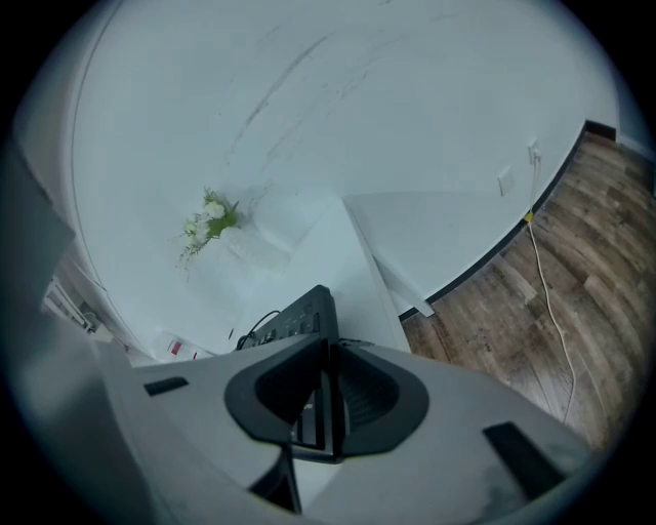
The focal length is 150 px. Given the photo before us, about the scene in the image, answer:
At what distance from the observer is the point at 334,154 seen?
1.115 feet

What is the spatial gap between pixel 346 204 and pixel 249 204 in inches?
10.98

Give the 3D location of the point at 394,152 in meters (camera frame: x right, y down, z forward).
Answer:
(0.170, -0.279, 0.332)

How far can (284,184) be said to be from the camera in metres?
0.380

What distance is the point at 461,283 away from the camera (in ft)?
2.411

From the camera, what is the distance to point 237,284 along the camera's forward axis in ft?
1.963

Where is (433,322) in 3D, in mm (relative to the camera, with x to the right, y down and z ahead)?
(676, 397, 844)

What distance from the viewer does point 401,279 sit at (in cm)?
60.6

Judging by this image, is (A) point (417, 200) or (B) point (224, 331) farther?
(B) point (224, 331)

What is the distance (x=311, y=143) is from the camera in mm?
323

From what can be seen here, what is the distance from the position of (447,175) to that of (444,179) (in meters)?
0.016

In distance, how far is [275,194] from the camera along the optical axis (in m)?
0.396

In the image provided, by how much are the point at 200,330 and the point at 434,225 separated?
5.019ft

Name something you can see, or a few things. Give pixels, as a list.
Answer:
- keyboard (298, 313)

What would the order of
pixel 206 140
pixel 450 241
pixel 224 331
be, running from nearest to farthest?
pixel 206 140
pixel 450 241
pixel 224 331

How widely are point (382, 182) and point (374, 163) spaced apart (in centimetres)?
5.4

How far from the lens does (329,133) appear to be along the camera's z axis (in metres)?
0.310

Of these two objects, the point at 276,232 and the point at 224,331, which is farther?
the point at 224,331
